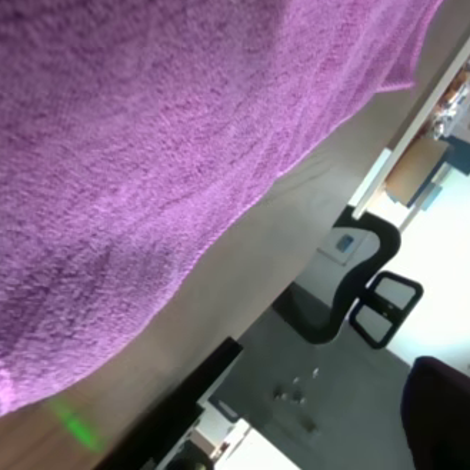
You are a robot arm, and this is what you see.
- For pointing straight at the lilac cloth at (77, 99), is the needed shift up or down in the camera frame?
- Up.
